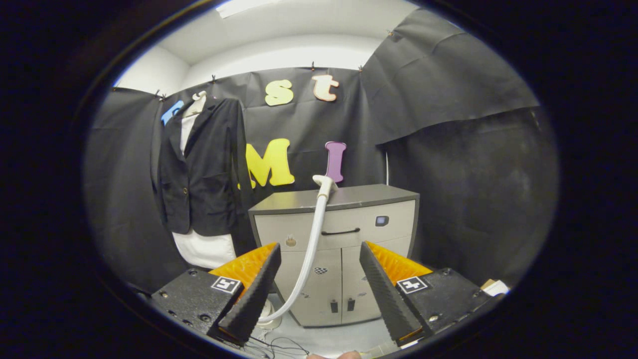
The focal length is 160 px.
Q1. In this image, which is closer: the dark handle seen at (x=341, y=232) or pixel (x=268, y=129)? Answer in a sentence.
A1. Out of the dark handle seen at (x=341, y=232) and pixel (x=268, y=129), closest to the camera is the dark handle seen at (x=341, y=232).

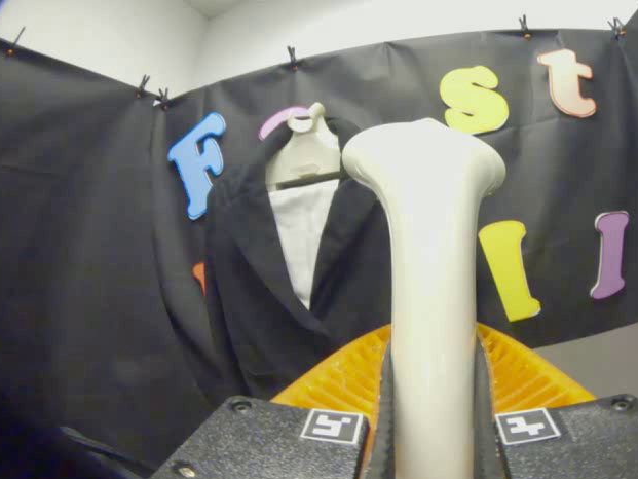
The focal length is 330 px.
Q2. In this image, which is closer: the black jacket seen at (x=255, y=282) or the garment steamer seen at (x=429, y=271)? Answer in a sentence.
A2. Out of the black jacket seen at (x=255, y=282) and the garment steamer seen at (x=429, y=271), closest to the camera is the garment steamer.

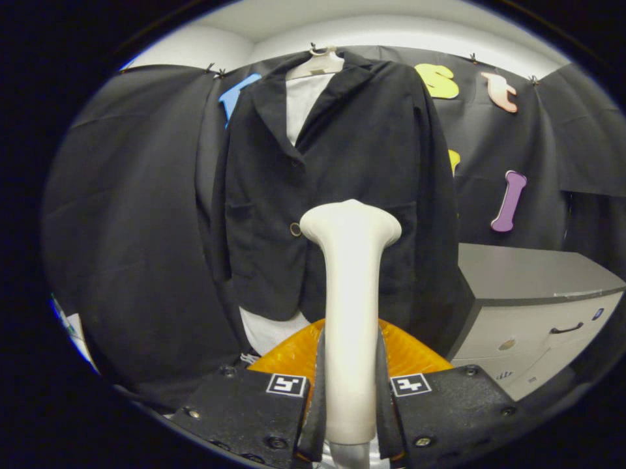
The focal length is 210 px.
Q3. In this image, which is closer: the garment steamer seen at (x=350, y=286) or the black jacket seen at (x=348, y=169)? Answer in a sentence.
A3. Out of the garment steamer seen at (x=350, y=286) and the black jacket seen at (x=348, y=169), closest to the camera is the garment steamer.

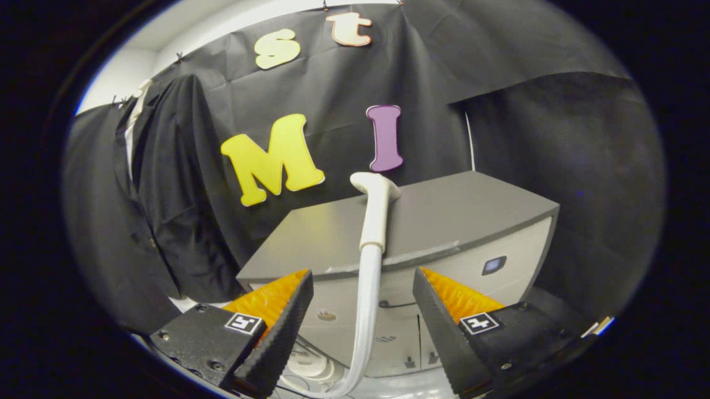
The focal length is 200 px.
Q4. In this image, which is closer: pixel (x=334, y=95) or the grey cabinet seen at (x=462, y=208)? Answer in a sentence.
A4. Out of pixel (x=334, y=95) and the grey cabinet seen at (x=462, y=208), closest to the camera is the grey cabinet seen at (x=462, y=208).

